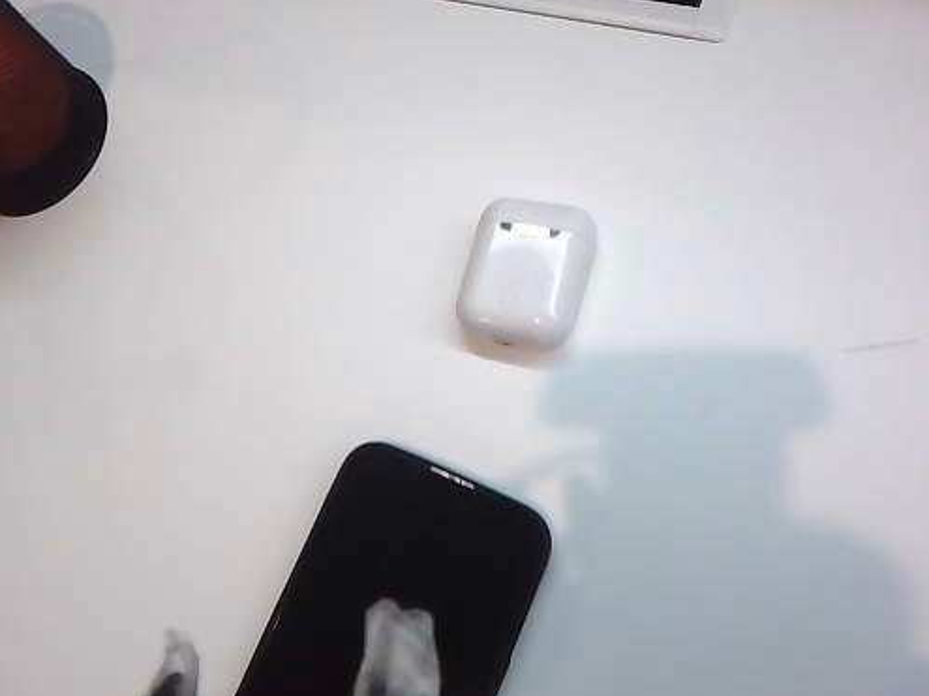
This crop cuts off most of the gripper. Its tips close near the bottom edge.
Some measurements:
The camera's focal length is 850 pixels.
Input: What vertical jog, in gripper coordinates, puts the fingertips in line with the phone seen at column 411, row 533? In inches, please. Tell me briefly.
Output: Go 5.1 inches down.
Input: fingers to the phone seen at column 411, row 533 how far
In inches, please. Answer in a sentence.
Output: The gap from the gripper tips to the phone seen at column 411, row 533 is around 8.2 inches.
